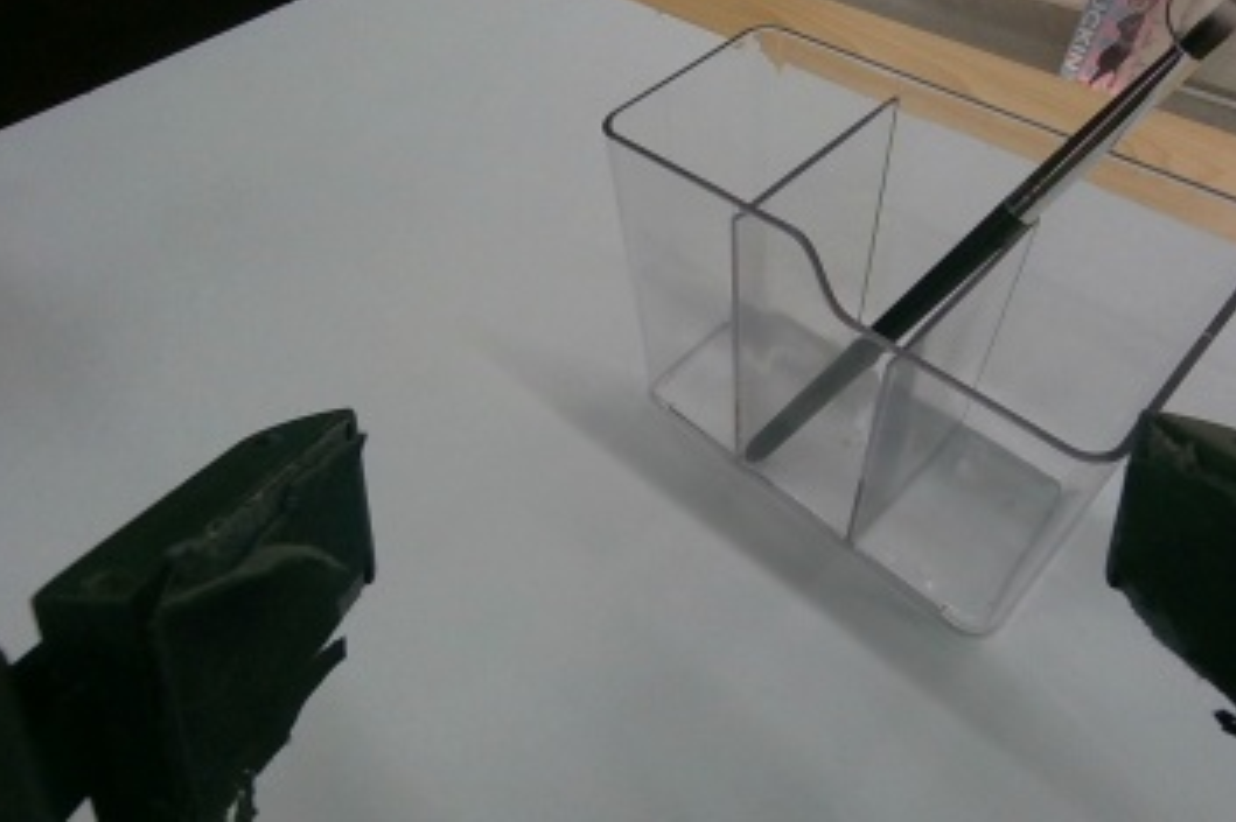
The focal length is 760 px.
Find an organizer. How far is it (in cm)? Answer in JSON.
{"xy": [810, 169], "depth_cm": 17.0}
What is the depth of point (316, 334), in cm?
28.8
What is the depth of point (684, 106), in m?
0.191
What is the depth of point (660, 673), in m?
0.200
